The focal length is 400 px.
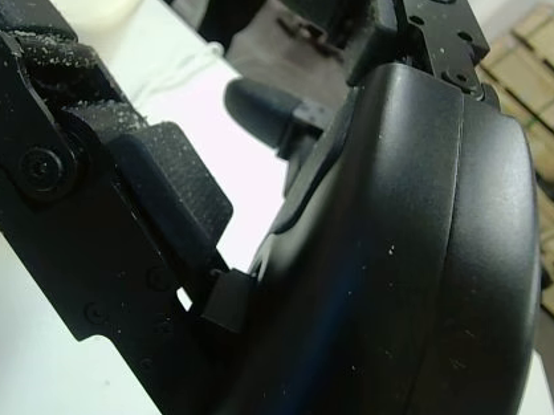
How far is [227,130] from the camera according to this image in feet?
1.557

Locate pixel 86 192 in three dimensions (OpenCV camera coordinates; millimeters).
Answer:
(-29, -2, 59)

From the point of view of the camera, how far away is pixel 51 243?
61 millimetres

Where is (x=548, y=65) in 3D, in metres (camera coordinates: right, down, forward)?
(1.822, -0.954, 2.666)

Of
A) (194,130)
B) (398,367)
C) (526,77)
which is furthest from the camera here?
(526,77)

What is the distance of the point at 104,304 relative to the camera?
0.207ft

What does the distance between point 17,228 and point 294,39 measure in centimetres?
329.8

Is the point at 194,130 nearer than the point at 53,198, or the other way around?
the point at 53,198

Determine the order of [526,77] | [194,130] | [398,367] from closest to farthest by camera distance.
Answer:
[398,367] → [194,130] → [526,77]

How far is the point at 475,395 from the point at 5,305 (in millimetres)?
255

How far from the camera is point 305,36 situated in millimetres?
3097

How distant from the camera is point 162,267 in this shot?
0.201ft

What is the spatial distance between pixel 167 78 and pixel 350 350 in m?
0.479

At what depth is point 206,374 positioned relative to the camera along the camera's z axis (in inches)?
2.50

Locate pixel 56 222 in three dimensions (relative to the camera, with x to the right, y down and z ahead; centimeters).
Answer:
(-3.4, 0.2, 6.0)

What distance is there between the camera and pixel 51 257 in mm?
61

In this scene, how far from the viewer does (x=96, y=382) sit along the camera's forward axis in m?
0.234

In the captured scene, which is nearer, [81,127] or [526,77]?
[81,127]

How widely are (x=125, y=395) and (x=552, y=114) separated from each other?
3.285 metres

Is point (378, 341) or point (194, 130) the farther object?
point (194, 130)

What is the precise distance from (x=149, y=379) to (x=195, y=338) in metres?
0.010

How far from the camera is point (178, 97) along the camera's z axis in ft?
1.512
